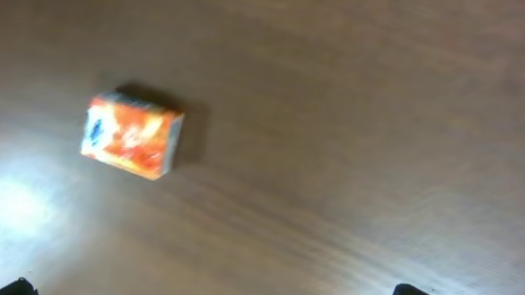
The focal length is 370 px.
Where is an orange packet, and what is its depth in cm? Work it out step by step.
Position in the image: (130, 128)
Opposite edges: (120, 168), (141, 101)
Apparent size = √((141 - 120)² + (168 - 101)²) = 70 px
Actual size ≈ 5.8 cm
Distance = focal length · actual size / apparent size = 370 · 5.8 / 70 = 30.7 cm
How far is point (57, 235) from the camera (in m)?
0.38
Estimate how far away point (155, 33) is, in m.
0.30
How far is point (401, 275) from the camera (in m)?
0.29
